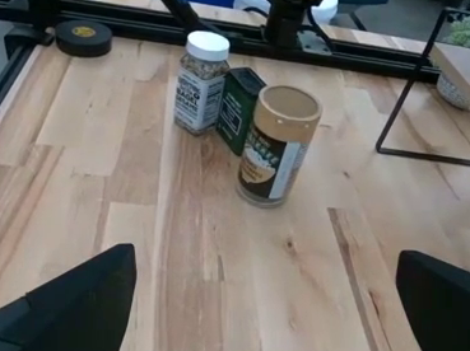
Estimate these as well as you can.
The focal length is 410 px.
- deeper of the white-lidded jar seen at (204, 62) and the tan cylinder seen at (288, 108): white-lidded jar
- gripper opening for the tan cylinder seen at (288, 108) (meters): 0.054
- the white-lidded jar seen at (204, 62) physical width (meters): 0.049
- the white-lidded jar seen at (204, 62) tip-to-tip length (meters): 0.113
